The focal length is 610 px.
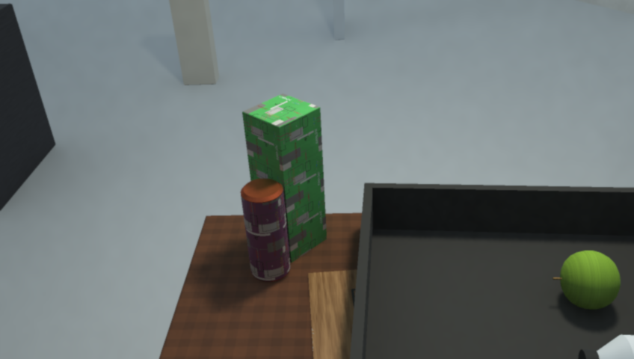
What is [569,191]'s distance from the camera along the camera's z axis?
0.82m

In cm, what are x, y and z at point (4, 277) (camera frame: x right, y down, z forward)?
(-93.2, 29.4, 182.5)

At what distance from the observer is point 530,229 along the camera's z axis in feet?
2.83

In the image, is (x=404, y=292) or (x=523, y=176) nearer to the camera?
(x=404, y=292)

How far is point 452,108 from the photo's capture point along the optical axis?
2652 mm

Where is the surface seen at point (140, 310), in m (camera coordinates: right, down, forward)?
(-0.483, 0.360, 1.677)

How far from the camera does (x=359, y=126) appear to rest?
2556 mm

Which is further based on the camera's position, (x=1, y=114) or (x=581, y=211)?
(x=1, y=114)

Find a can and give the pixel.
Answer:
(266, 229)

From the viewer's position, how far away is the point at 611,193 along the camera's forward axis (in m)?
0.82

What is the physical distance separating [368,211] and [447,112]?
1911 millimetres

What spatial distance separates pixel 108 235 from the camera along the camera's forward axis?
6.508ft

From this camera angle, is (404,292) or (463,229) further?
(463,229)

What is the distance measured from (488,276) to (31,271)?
4.979 ft

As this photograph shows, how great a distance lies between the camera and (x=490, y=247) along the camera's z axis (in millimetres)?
843

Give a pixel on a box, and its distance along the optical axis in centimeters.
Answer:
(291, 164), 76.9 centimeters

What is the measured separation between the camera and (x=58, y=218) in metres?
2.08

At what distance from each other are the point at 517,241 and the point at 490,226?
1.66 inches

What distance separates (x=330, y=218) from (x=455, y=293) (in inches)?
9.25
